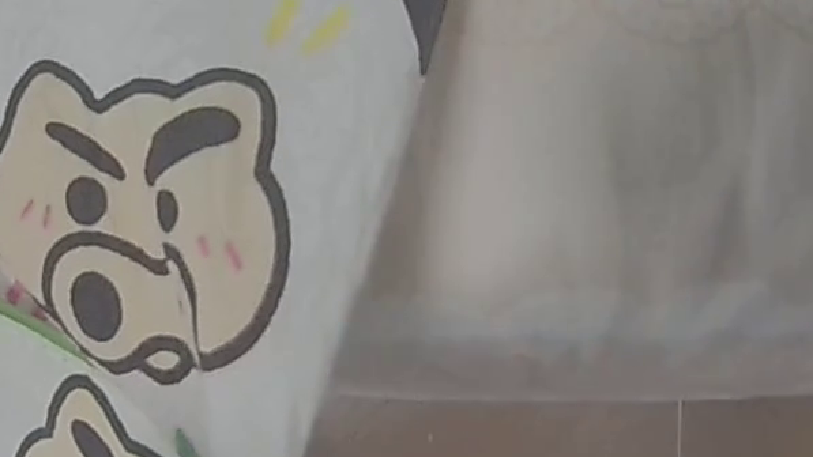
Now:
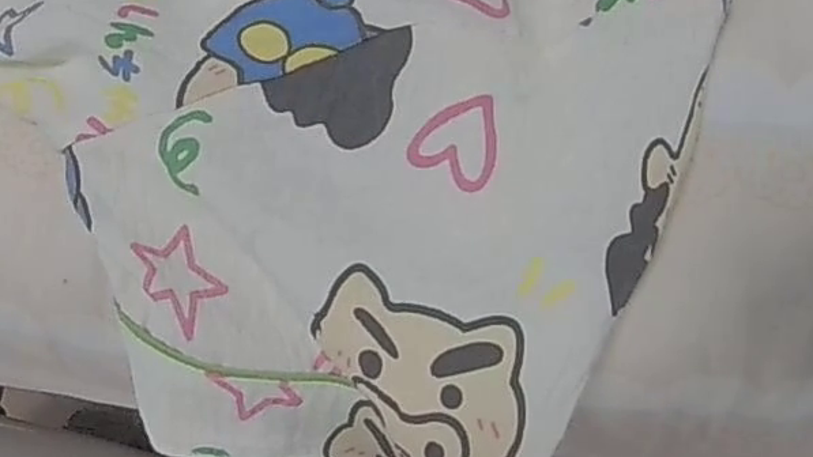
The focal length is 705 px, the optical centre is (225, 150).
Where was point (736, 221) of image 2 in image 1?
[593, 64]
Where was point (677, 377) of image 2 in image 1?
[524, 293]
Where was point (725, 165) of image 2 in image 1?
out of view
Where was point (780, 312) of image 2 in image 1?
[668, 192]
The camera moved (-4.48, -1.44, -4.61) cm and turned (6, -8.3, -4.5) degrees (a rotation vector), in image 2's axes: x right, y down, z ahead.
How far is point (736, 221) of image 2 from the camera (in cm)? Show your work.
Match in image 1: (593, 64)
Lens distortion: too large to triangulate
Estimated depth ~ 14.3 cm
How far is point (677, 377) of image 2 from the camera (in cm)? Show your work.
Match in image 1: (524, 293)
Lens distortion: too large to triangulate
Estimated depth ~ 14.8 cm
